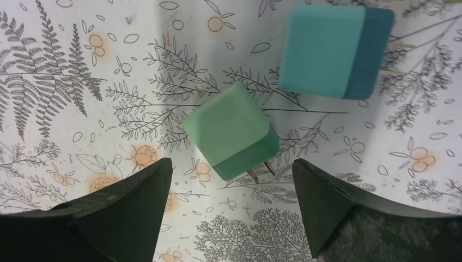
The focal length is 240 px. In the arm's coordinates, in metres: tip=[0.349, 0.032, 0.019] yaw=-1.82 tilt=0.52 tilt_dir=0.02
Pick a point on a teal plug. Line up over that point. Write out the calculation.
Teal plug: pixel (228, 127)
Spot straight below the gripper: (231, 162)
Gap right in the picture ≈ -0.001 m
Gap up in the picture ≈ 0.027 m
Picture right, in the arm's axes = (cos(yaw), sin(yaw)) = (cos(-1.82), sin(-1.82)) = (-0.247, -0.969)
Picture up, in the arm's axes = (-sin(yaw), cos(yaw)) = (0.969, -0.247)
Move = gap right * picture right + gap up * picture up = -0.001 * (-0.247, -0.969) + 0.027 * (0.969, -0.247) = (0.026, -0.006) m
Goal = tip + move = (0.349, 0.032) + (0.026, -0.006) = (0.375, 0.026) m
Length of the move = sqrt(0.026^2 + (-0.006)^2) = 0.027 m
Lined up before moving (within 0.02 m)? 0.027 >= 0.02, so no
